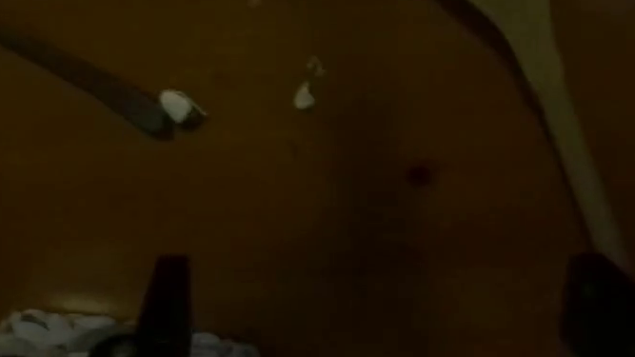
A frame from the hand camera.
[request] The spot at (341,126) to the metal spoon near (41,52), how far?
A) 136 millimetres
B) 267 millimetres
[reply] A) 136 millimetres
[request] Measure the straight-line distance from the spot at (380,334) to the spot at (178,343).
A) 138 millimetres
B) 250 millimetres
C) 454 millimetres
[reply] B) 250 millimetres
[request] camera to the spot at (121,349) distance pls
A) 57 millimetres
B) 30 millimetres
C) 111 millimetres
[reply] C) 111 millimetres
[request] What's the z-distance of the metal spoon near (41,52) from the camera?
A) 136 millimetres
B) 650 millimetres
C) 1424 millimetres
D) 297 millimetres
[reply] D) 297 millimetres
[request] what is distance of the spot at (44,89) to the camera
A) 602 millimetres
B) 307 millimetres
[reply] B) 307 millimetres
